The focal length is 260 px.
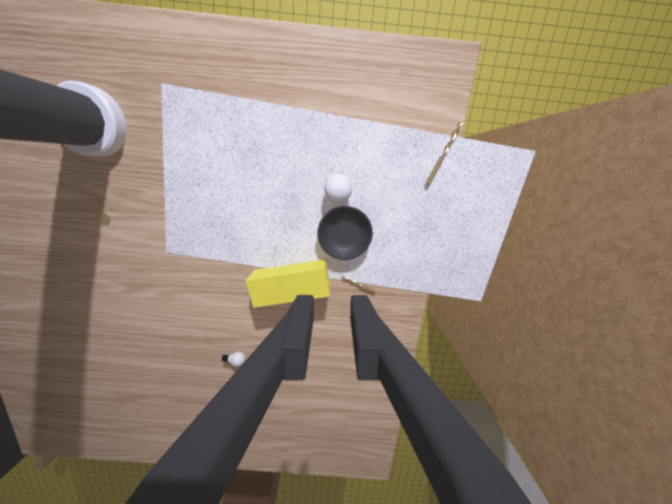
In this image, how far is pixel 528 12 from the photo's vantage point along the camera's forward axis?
3.322 ft

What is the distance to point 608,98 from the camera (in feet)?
3.600

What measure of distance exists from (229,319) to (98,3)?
460mm

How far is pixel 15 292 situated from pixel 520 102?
5.325ft

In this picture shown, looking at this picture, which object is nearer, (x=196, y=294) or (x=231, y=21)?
(x=231, y=21)

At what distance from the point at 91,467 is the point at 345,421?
7.667ft

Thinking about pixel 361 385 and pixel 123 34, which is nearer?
pixel 123 34

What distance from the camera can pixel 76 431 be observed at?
54.0 cm

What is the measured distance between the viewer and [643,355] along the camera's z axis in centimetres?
43.6

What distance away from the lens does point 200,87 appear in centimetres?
35.5

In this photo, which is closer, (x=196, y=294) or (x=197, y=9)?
(x=196, y=294)

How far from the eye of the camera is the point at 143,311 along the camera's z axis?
0.456 m

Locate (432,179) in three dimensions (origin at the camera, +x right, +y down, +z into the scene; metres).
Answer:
(0.138, -0.105, 0.380)

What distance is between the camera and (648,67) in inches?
41.90

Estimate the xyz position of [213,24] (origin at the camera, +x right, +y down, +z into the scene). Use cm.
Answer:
(-15.4, -28.7, 33.4)

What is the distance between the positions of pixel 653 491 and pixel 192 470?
2.322 ft

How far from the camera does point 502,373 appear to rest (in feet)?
2.522
